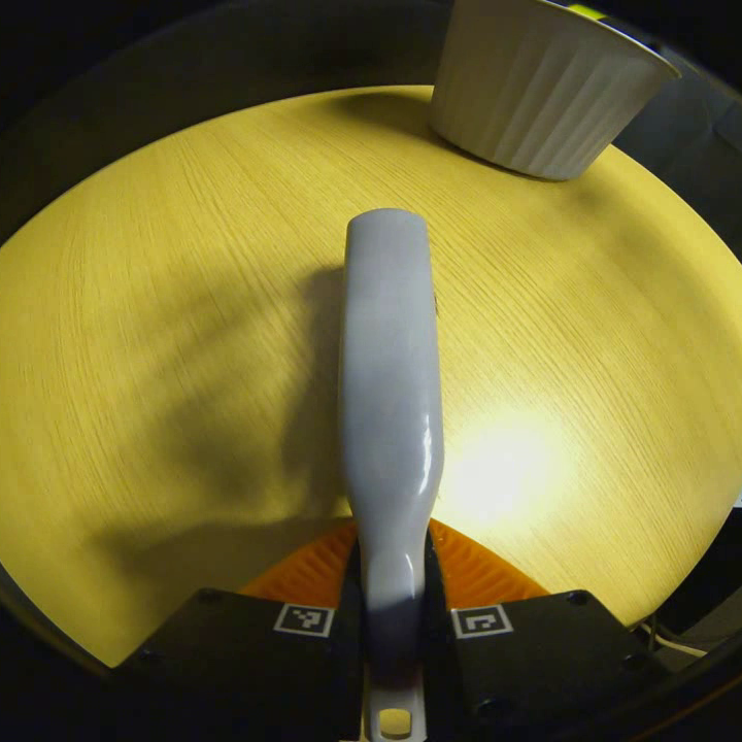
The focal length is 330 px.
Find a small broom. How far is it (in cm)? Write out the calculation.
Location: (390, 392)
Edges: (346, 477), (440, 473)
Size in pixels = √((440 − 346)² + (477 − 473)²) = 94 px
Physical size ≈ 3.2 cm
Depth = focal length × physical size / size in pixels = 330 × 3.2 / 94 = 11.2 cm
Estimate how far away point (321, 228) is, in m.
0.205
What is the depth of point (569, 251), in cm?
24.1
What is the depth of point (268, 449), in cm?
15.8
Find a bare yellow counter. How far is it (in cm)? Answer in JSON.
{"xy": [149, 340], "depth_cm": 16.1}
